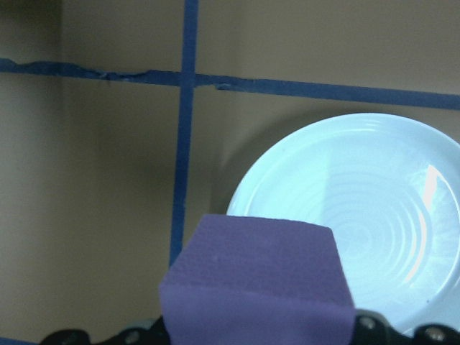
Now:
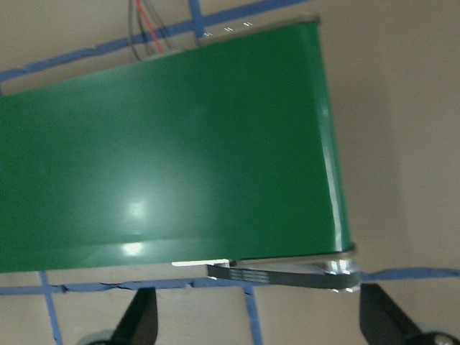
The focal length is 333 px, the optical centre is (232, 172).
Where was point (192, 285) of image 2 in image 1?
out of view
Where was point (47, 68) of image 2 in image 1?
out of view
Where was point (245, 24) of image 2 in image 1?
out of view
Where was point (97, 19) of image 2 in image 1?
out of view
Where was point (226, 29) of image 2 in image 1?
out of view
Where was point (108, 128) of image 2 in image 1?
out of view
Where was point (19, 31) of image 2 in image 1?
out of view
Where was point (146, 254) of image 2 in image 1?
out of view
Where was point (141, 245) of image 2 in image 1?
out of view
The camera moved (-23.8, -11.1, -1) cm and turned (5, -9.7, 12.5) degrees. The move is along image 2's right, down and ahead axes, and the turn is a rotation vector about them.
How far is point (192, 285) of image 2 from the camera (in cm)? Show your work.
Same point in image 1: out of view, so can't triangulate
Depth by eye: about 33.7 cm
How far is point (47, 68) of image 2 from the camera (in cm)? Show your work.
Same point in image 1: out of view, so can't triangulate
Depth by eye: about 33.7 cm
